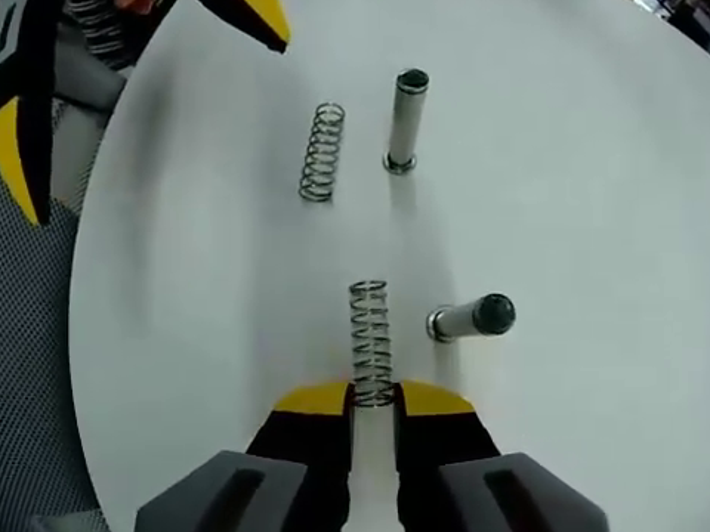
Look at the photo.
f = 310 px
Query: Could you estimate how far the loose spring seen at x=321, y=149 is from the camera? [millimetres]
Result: approx. 153 millimetres
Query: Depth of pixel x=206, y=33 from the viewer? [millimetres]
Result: approx. 190 millimetres
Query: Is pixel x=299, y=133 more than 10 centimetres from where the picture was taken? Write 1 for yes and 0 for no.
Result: 1
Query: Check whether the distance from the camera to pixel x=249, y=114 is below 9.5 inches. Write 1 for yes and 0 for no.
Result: 1
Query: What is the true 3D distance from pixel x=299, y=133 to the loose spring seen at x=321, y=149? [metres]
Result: approx. 0.017 metres
